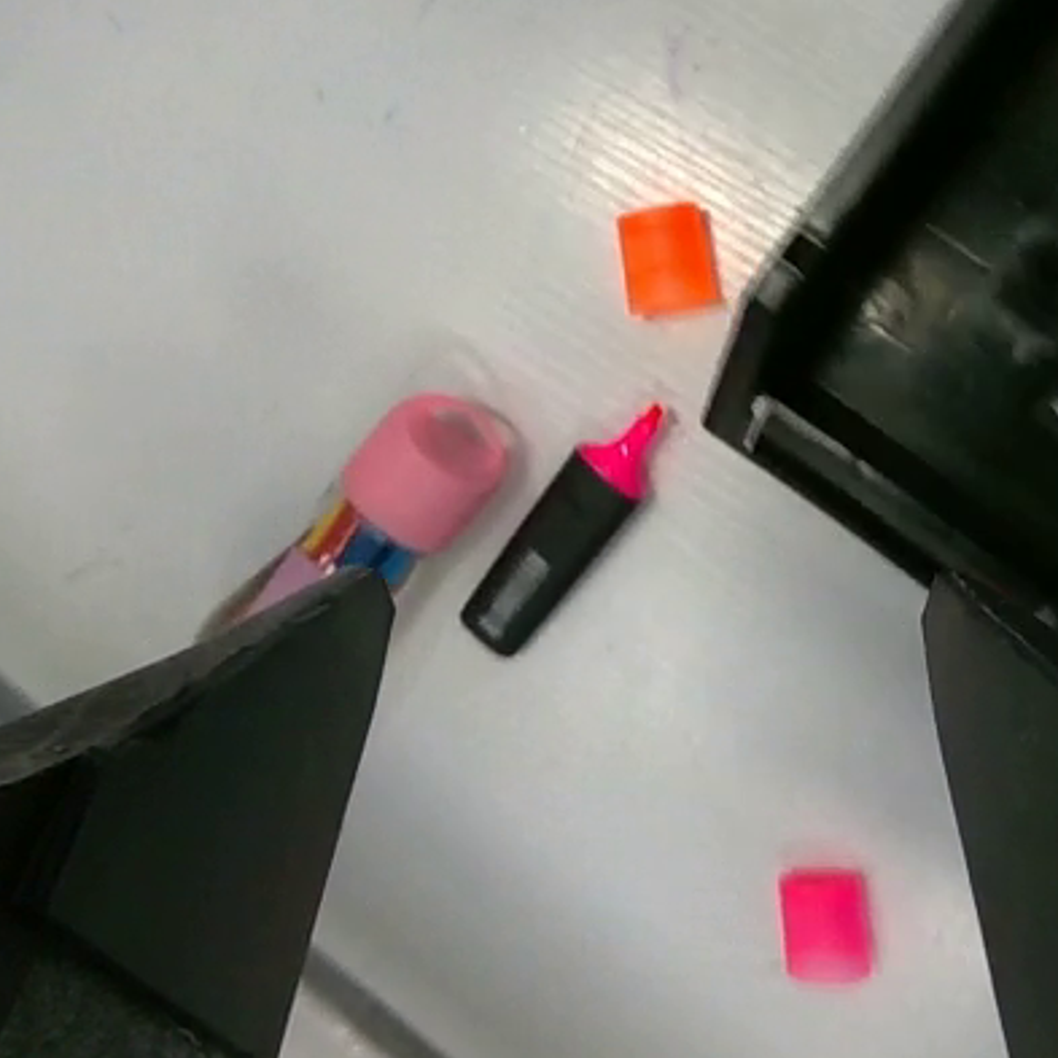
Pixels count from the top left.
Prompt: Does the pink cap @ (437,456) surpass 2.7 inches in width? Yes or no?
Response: no

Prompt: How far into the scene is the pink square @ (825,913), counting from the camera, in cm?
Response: The pink square @ (825,913) sits about 32.6 centimetres away.

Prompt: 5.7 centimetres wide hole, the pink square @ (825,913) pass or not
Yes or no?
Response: yes

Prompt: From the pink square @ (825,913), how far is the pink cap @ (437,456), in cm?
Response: Close to 18.6 centimetres.

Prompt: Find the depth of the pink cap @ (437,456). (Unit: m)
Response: Roughly 0.326 metres from the viewpoint.

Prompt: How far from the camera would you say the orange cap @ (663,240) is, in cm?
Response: The camera is 32.6 centimetres from the orange cap @ (663,240).

